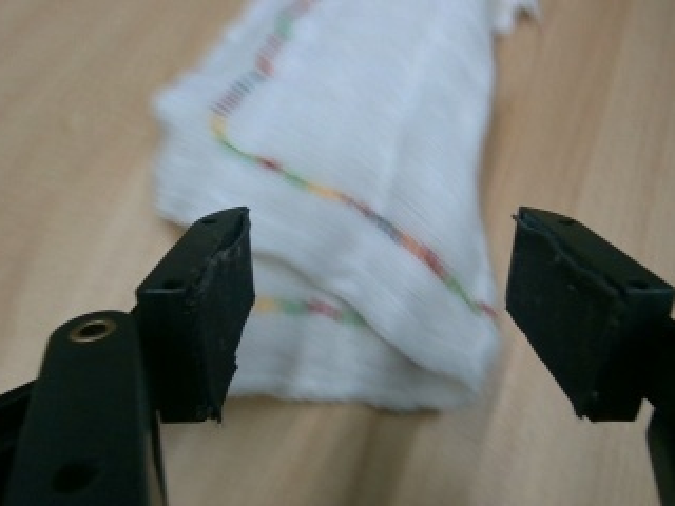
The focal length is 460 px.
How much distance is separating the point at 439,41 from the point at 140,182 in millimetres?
133

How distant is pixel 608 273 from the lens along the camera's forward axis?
74mm

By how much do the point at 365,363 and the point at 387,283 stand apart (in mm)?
29

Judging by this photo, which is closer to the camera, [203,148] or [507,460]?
[507,460]

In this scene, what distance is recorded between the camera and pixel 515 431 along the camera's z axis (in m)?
0.140

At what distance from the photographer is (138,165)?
0.183 metres

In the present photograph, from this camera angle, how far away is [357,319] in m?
0.156

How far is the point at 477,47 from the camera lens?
191 mm

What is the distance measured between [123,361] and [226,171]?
114 mm

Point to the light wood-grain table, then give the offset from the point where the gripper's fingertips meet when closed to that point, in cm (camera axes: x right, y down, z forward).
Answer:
[663,117], offset (13.5, -6.4, 9.1)

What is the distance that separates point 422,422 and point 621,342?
0.081 metres

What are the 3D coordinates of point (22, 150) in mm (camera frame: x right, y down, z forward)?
(-125, -41, 185)

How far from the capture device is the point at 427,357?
15.0 cm

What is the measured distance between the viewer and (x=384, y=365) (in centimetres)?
14.9

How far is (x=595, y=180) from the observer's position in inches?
7.27

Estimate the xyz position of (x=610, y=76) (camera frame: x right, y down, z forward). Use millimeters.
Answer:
(131, -84, 213)

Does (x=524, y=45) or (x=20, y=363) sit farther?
(x=524, y=45)

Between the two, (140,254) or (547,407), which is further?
(140,254)
